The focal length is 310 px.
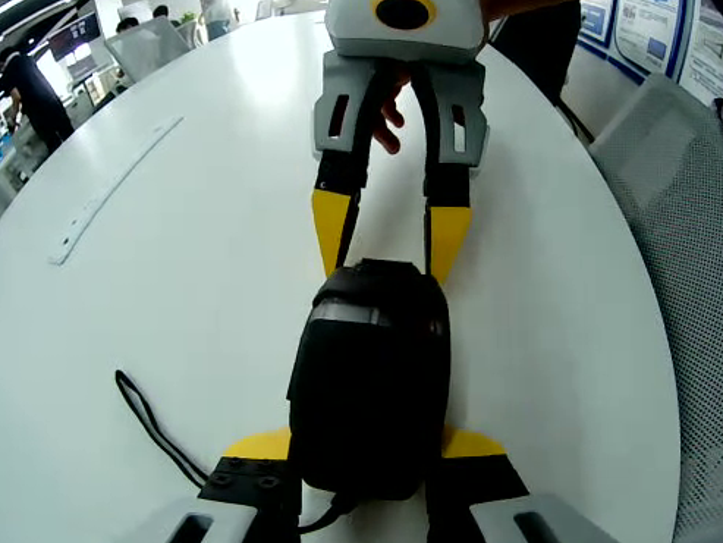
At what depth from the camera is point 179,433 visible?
0.451ft

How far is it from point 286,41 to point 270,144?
62.9 cm

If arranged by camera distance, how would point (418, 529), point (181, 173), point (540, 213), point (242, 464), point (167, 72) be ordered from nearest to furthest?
point (242, 464) < point (418, 529) < point (540, 213) < point (181, 173) < point (167, 72)

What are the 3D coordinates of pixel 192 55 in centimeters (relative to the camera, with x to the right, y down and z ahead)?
(-63.3, -79.2, 81.2)

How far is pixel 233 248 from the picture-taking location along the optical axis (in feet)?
0.702

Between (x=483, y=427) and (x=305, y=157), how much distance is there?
10.26 inches

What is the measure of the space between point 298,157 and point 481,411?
257mm

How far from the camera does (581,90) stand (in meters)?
1.520

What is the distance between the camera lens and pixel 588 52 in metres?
1.264

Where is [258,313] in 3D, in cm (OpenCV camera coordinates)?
(-6.3, 2.5, 18.2)

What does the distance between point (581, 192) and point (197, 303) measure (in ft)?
1.112

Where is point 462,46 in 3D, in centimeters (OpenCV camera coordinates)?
(4.6, -10.6, 11.2)

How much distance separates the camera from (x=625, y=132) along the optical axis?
0.783 feet

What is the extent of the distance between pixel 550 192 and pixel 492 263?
11.4 centimetres

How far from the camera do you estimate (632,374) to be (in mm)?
136

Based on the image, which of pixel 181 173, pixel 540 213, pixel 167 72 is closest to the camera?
pixel 540 213

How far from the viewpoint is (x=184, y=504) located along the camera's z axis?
4.9 centimetres

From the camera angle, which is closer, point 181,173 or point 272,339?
point 272,339

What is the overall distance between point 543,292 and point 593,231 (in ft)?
0.314

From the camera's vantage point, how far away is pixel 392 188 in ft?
0.796

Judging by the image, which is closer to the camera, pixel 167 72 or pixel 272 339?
pixel 272 339

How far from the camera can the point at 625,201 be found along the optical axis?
250mm

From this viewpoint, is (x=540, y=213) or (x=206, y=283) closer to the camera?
(x=206, y=283)
